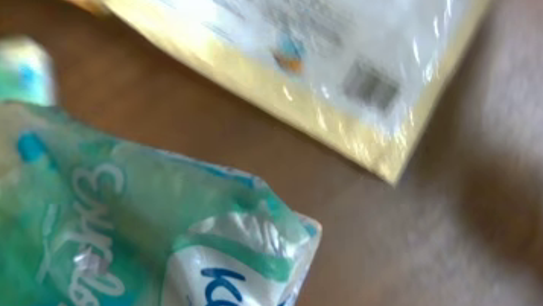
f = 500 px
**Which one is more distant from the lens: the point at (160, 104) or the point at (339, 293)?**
point at (339, 293)

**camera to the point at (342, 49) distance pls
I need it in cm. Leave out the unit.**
23.5

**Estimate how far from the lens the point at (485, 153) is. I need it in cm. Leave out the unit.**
29.9

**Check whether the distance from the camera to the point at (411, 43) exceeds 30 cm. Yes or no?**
no

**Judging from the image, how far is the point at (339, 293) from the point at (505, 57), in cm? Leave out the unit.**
16.2

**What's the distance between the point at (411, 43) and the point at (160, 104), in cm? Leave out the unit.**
12.1

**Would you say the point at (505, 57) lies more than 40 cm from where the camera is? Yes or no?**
no

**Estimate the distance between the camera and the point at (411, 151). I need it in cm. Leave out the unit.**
28.3

